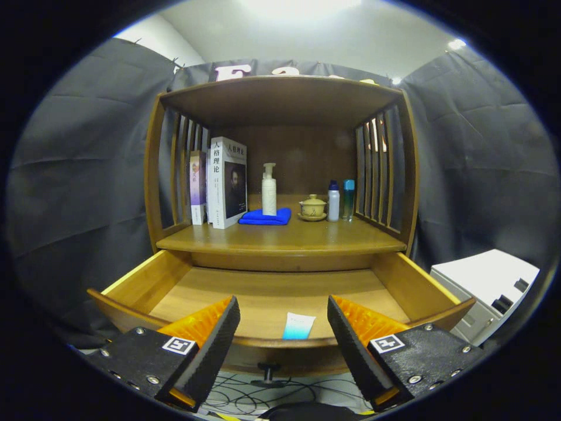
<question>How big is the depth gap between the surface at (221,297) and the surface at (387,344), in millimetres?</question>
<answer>299 millimeters</answer>
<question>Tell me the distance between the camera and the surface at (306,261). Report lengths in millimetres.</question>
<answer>459 millimeters</answer>
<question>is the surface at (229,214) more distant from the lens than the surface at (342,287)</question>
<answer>yes</answer>
